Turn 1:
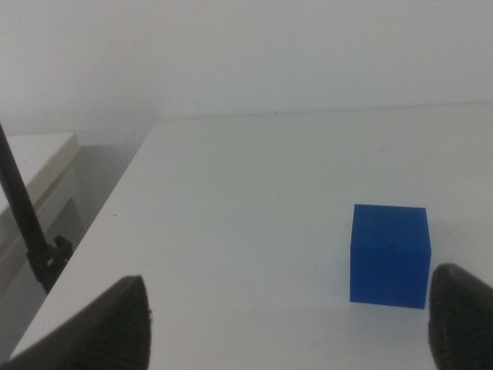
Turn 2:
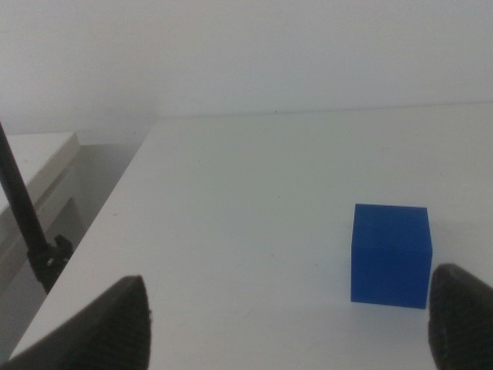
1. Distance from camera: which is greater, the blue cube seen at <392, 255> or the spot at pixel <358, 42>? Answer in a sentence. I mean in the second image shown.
The spot at pixel <358, 42> is the farther one.
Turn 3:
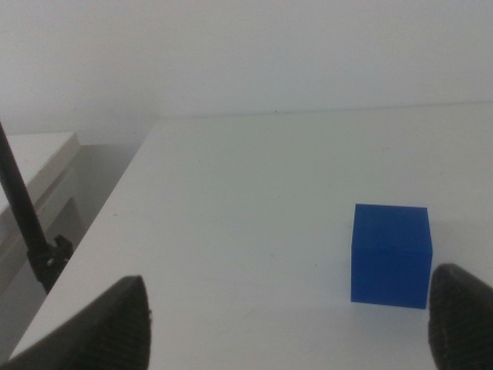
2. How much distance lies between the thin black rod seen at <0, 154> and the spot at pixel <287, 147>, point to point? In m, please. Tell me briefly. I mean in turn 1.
Around 0.295 m, point to point.
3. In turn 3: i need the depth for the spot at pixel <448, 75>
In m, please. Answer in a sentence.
It's about 0.582 m away.
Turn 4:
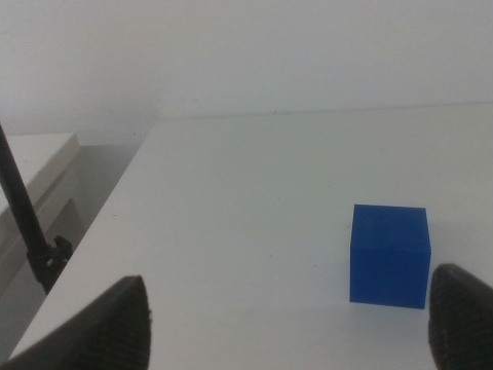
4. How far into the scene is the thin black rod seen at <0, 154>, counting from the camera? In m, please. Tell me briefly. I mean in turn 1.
Close to 0.429 m.
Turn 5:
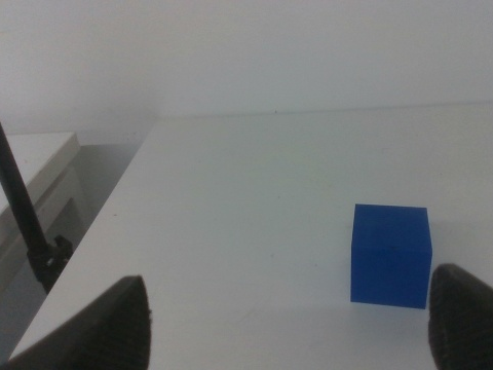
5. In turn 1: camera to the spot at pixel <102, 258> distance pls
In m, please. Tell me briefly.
About 0.415 m.
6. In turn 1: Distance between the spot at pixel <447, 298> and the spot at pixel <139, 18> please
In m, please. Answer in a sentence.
It comes to 0.567 m.
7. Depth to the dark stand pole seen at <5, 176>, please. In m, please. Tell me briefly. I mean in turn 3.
Looks like 0.436 m.
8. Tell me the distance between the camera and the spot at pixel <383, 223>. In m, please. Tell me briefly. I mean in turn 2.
Estimated at 0.316 m.
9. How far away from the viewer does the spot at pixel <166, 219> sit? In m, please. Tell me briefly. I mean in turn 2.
Roughly 0.452 m.
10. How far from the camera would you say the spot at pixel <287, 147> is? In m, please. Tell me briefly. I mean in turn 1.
Looks like 0.555 m.
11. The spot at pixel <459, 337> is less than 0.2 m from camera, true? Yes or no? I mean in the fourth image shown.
Yes
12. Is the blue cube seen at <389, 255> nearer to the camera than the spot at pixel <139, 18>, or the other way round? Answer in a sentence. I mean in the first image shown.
The blue cube seen at <389, 255> is closest.
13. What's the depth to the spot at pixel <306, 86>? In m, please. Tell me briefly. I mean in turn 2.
Somewhere near 0.610 m.
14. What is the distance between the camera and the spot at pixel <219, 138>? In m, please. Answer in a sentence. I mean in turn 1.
The camera is 0.602 m from the spot at pixel <219, 138>.
